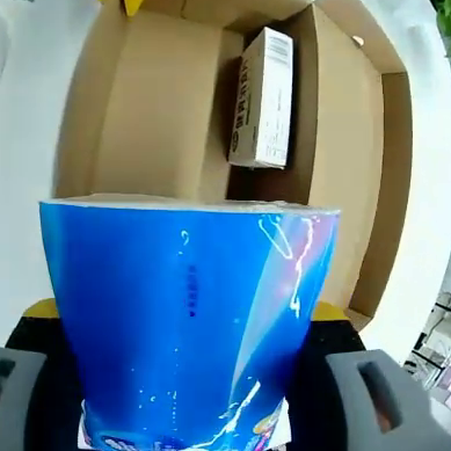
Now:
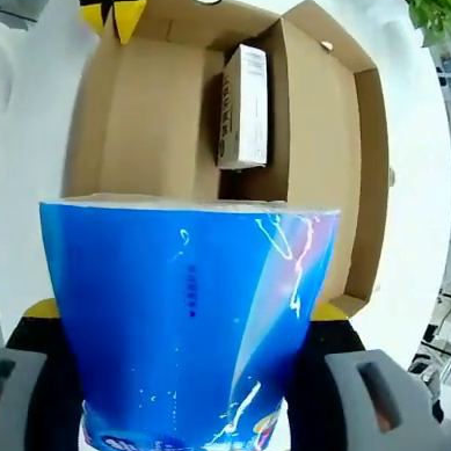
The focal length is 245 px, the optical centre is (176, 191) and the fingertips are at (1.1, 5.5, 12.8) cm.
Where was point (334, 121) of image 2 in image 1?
[360, 123]
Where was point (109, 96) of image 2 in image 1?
[110, 74]
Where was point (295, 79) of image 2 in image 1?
[324, 72]
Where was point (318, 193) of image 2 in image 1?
[339, 200]
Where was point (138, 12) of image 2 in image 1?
out of view
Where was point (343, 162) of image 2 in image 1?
[366, 168]
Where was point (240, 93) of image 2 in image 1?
[262, 82]
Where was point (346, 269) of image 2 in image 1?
[356, 274]
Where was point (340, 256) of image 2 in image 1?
[351, 262]
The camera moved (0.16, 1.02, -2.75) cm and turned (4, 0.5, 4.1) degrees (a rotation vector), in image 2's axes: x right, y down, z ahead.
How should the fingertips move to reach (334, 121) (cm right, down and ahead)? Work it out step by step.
Match in image 1: (360, 123)
Lens distortion: too large to triangulate
Estimated depth ≈ 20.5 cm
Right of the camera ≈ 16.1 cm
Down from the camera ≈ -7.2 cm
From the fingertips = (right, down, depth) − fingertips = (16.1, -7.2, 20.5) − (1.1, 5.5, 12.8) = (15.0, -12.7, 7.7) cm
Between the fingers? no
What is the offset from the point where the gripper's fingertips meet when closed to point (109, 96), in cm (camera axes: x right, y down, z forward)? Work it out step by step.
Match in image 1: (110, 74)
Lens distortion: too large to triangulate
Estimated depth ≈ 22.5 cm
Right of the camera ≈ -6.7 cm
Down from the camera ≈ -9.5 cm
From the fingertips = (right, down, depth) − fingertips = (-6.7, -9.5, 22.5) − (1.1, 5.5, 12.8) = (-7.8, -15.0, 9.7) cm
Between the fingers? no
